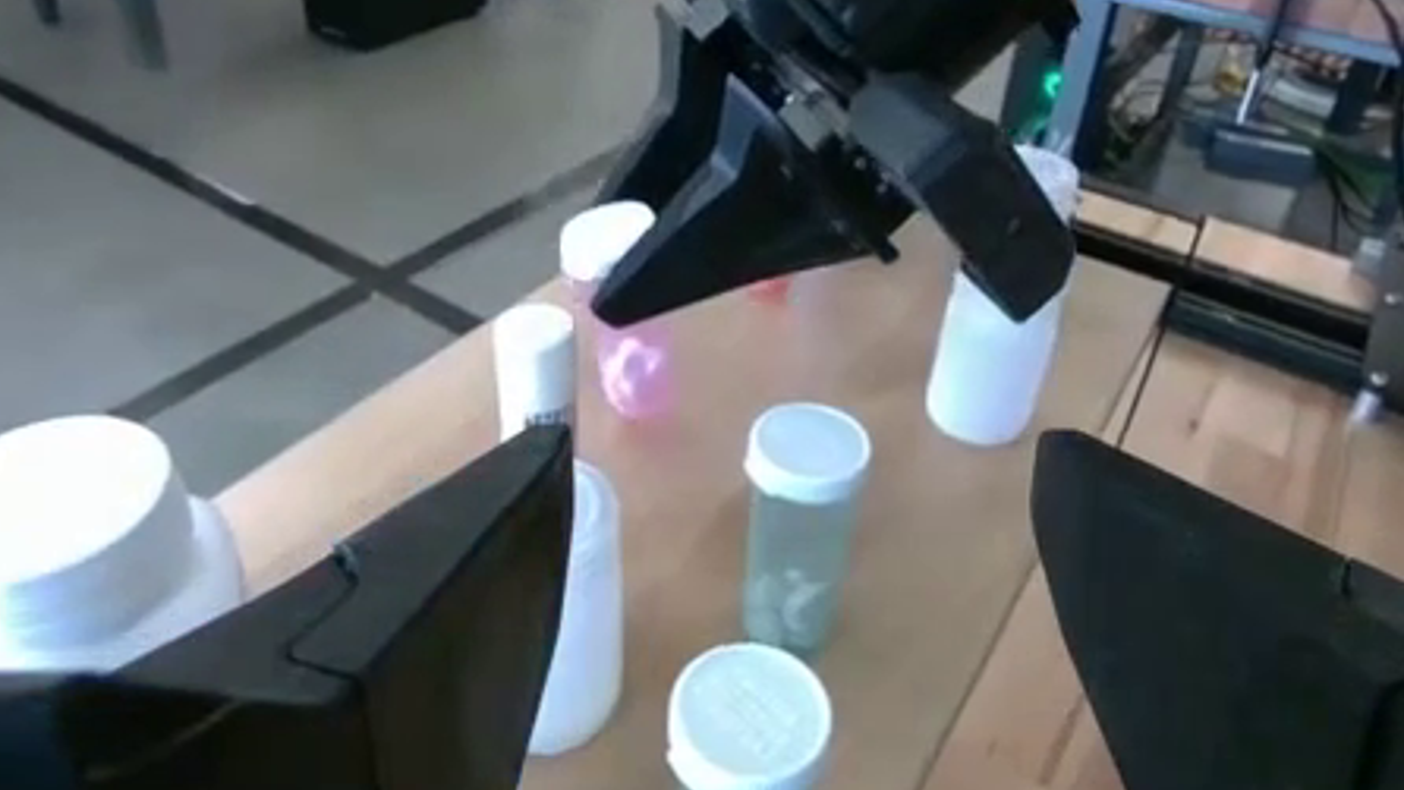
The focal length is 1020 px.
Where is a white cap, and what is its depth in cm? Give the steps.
Pixel: (747, 700)
Endpoints: (668, 716), (828, 735)
Size in pixels = sqrt((828 - 668)**2 + (735 - 716)**2) = 161 px
Real size ~ 2.6 cm
Depth = focal length * real size / size in pixels = 1020 * 2.6 / 161 = 16.5 cm
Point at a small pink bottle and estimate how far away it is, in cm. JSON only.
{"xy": [631, 350], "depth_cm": 32.7}
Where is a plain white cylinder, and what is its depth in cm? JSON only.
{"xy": [587, 665], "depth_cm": 20.7}
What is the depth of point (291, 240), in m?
2.284
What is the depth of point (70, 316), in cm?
199.9
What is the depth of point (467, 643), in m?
0.072
